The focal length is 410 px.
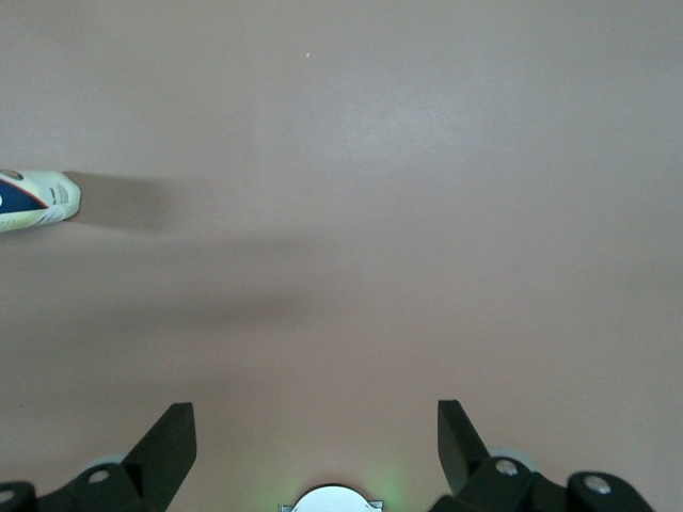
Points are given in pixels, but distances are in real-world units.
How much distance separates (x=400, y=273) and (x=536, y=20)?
416 mm

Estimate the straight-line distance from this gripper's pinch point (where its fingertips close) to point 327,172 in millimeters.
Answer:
491

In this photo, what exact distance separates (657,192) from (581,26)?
11.11 inches

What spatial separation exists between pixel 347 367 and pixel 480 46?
53.0 centimetres

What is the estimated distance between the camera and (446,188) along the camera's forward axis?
0.629m

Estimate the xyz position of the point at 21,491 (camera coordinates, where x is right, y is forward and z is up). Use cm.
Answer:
(-7.6, 9.7, -5.5)

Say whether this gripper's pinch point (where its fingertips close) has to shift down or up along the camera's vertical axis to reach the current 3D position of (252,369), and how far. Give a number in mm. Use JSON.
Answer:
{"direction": "down", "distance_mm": 123}

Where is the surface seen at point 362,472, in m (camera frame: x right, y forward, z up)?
(0.032, 0.721, -0.377)

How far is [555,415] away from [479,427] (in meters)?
0.135

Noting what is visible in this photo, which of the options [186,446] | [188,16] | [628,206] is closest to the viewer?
[186,446]

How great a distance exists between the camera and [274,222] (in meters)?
0.628

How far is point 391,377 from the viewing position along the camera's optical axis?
0.688 m

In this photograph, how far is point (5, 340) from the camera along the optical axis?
0.646 m

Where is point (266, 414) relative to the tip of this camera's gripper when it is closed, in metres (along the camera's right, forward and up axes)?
(-0.120, 0.528, -0.204)

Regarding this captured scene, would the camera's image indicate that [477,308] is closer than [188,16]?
No

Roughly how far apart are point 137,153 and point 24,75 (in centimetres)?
17.9

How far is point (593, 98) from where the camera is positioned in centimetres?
61.2

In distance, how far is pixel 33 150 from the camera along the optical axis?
592 mm

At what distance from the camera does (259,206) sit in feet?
2.042

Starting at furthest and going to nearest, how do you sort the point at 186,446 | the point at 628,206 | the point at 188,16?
the point at 628,206 → the point at 188,16 → the point at 186,446

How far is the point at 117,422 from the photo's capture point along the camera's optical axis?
684 millimetres

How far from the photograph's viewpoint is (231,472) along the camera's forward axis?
71.1 centimetres

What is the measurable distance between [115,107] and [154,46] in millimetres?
102

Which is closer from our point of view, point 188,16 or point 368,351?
point 188,16

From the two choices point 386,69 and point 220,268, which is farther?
point 220,268

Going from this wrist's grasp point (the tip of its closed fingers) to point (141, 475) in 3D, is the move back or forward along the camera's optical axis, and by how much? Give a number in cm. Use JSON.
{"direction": "back", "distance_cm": 5.1}

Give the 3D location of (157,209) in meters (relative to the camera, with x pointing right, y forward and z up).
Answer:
(-0.280, 0.616, 0.072)
